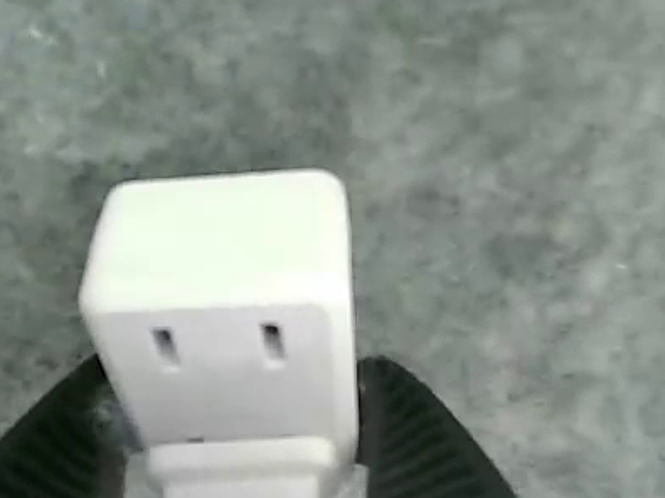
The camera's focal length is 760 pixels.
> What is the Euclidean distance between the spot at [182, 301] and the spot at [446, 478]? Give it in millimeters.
40 mm
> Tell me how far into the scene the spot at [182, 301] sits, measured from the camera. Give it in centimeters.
8.4 cm
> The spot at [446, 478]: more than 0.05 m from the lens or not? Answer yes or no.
yes
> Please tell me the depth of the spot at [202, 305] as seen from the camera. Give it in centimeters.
8.4 cm
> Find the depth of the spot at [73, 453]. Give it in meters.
0.095 m
